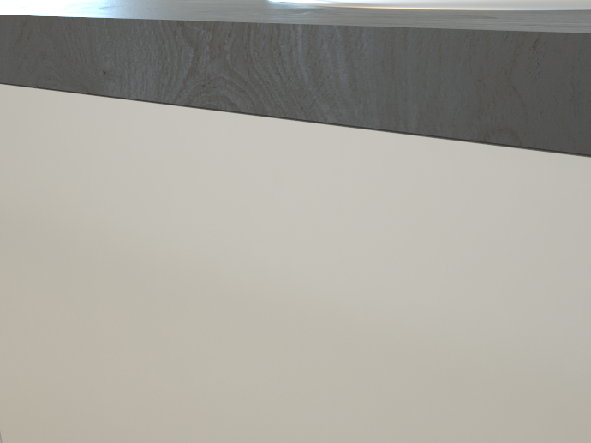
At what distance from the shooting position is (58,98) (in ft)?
1.37

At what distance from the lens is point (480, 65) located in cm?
26

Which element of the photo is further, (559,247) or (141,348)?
(141,348)

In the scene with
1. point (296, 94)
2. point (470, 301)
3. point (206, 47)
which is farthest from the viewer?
point (206, 47)

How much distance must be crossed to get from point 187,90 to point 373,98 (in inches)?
4.1

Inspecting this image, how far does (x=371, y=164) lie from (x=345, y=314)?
0.07m

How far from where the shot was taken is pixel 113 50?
377mm

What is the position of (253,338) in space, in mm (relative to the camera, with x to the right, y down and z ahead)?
(-20, 56, 377)

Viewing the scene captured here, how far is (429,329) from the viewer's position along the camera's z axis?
31 centimetres

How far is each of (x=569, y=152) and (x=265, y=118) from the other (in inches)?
5.2

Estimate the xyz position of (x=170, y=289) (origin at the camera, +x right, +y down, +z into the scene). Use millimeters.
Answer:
(-65, 35, 406)

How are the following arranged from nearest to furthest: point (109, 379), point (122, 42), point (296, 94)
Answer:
point (296, 94)
point (122, 42)
point (109, 379)

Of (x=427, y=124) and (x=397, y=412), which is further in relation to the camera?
(x=397, y=412)

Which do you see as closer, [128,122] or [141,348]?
[128,122]

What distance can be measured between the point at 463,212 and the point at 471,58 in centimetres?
6

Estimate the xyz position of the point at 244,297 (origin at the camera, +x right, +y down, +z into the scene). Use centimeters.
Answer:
(-2, 4, 37)

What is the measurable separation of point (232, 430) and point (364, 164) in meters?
0.18

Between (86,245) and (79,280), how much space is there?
0.09 ft

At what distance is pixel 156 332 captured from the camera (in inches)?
16.7

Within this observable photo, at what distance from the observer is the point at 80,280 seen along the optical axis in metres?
0.46

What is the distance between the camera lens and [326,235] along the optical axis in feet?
1.08

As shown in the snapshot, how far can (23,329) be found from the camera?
0.51 metres

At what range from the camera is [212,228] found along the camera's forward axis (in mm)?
372
